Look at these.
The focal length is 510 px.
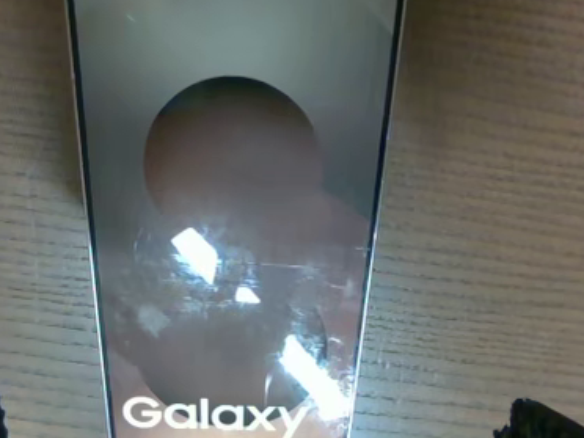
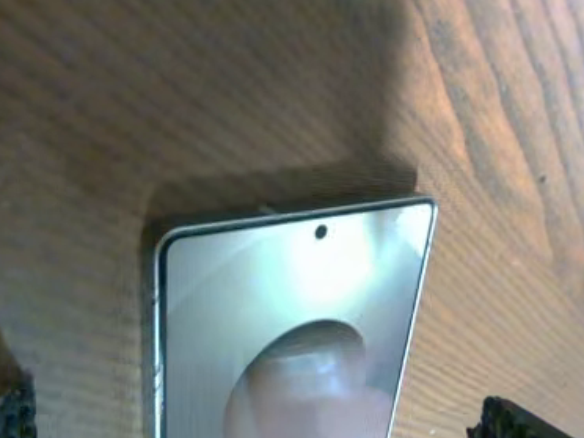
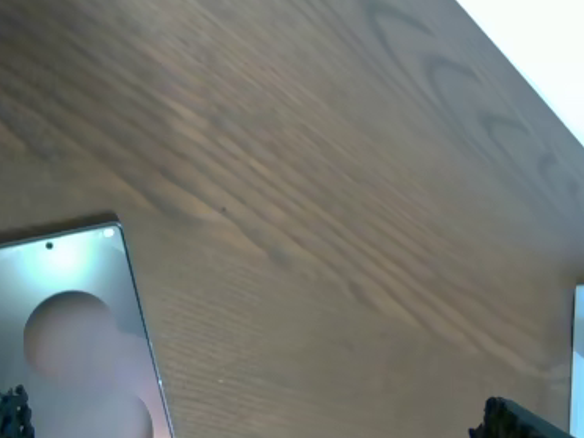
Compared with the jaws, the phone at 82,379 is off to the left.
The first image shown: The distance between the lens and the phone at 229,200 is 131 mm.
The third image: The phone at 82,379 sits 250 mm from the camera.
